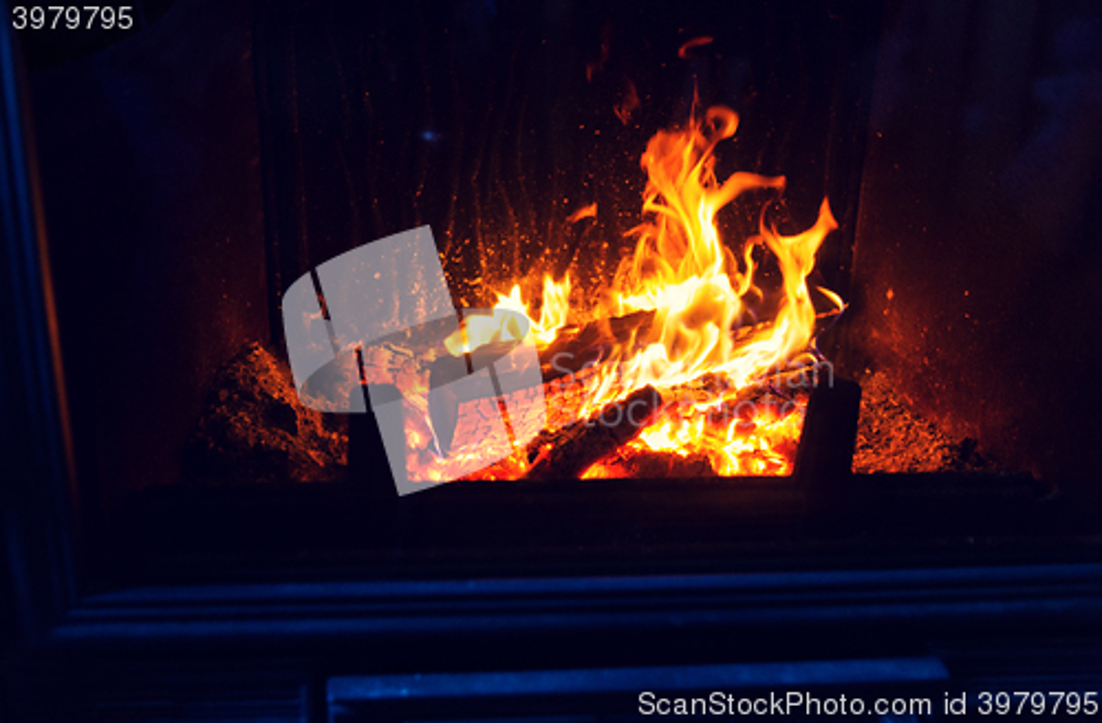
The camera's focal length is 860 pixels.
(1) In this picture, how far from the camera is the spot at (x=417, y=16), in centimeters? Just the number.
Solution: 98.8
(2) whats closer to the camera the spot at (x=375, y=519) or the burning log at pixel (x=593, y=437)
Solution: spot at (x=375, y=519)
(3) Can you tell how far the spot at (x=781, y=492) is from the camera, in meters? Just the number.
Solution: 0.724
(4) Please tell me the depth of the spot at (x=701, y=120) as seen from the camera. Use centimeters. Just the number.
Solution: 105.9
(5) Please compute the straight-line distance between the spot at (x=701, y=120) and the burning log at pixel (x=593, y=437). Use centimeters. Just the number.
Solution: 45.2
